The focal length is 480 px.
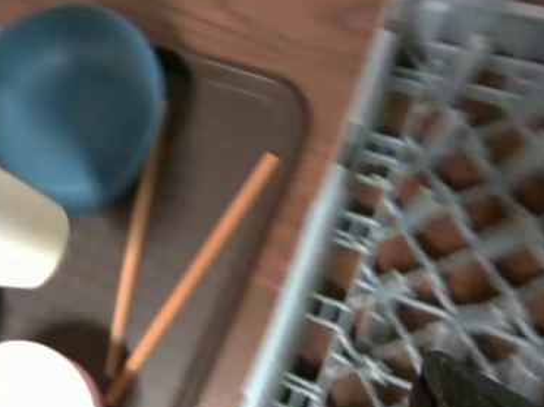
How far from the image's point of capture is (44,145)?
0.419 m

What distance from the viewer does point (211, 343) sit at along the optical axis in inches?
14.45

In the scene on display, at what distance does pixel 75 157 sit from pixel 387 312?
0.962 feet

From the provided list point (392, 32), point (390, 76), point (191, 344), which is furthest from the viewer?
point (390, 76)

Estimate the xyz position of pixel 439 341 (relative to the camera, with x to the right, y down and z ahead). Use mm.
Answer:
(116, 98, 356)

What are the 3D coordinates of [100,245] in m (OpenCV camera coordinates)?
(-0.148, 0.036, 0.394)

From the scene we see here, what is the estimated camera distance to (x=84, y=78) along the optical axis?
0.434 meters

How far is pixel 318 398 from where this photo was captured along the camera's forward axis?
1.131ft

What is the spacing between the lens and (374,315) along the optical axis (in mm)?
361

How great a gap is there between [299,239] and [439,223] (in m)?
0.104

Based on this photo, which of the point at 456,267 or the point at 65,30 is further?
the point at 65,30

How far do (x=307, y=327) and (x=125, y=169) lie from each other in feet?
0.653

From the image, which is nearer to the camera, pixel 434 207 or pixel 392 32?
pixel 392 32

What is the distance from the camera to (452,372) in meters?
0.089

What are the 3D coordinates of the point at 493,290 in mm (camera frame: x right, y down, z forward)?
(156, 63, 369)

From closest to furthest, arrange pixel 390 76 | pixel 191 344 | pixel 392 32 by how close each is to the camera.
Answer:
pixel 392 32 → pixel 191 344 → pixel 390 76

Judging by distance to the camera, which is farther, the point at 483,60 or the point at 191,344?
the point at 483,60

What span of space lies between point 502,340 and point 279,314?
0.177 meters

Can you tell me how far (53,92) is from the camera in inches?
17.00

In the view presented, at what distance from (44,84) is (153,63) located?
13.2cm

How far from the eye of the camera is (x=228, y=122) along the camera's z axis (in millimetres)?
418

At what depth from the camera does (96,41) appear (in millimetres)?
422

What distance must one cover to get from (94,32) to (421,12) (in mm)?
272
